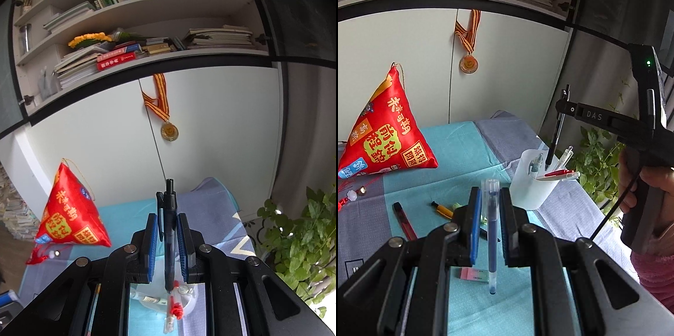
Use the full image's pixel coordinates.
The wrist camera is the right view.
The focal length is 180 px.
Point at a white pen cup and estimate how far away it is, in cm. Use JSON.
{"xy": [531, 183], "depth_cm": 26.2}
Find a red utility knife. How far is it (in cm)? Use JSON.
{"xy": [404, 220], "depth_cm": 25.0}
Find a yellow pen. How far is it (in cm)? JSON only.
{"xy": [442, 210], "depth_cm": 28.0}
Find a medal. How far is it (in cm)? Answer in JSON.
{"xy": [469, 63], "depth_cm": 56.0}
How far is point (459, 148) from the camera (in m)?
0.41
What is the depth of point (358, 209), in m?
0.24
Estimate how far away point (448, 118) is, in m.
0.69
